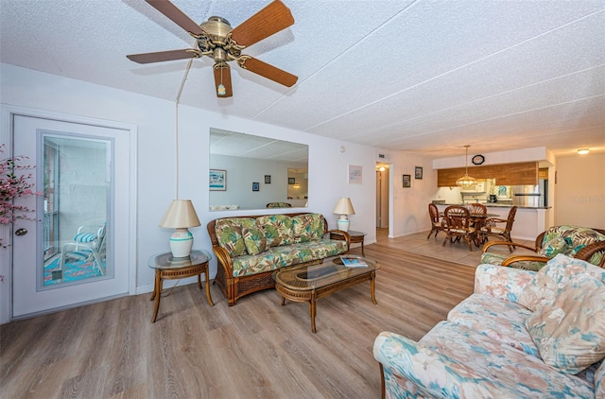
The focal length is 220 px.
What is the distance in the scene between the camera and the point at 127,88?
8.26 ft

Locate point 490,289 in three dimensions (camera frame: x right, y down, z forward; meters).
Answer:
(1.48, 0.71, 1.76)

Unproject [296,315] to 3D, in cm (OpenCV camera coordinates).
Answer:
(-6, 117, 224)

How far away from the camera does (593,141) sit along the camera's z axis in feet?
15.1

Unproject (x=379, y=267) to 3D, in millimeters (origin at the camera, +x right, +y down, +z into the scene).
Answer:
(846, 742, 2441)

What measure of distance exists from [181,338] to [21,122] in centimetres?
257

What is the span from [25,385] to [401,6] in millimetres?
3344

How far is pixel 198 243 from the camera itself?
304 cm

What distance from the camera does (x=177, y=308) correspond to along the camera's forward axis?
2359mm

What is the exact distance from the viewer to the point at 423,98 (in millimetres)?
2662

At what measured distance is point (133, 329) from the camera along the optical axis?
200 centimetres

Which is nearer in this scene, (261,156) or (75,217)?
(75,217)

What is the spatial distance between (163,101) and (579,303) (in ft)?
13.1

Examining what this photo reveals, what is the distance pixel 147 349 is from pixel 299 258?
168cm

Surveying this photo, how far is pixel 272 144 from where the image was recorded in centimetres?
382

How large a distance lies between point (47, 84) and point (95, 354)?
2572mm

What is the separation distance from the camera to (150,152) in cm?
274

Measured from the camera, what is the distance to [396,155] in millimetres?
6016

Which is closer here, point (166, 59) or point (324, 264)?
point (166, 59)

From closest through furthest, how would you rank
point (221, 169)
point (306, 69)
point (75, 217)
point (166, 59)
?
point (166, 59) < point (306, 69) < point (75, 217) < point (221, 169)

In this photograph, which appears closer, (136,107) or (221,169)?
(136,107)

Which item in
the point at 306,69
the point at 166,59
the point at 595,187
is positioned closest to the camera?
the point at 166,59

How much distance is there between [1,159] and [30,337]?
1613mm
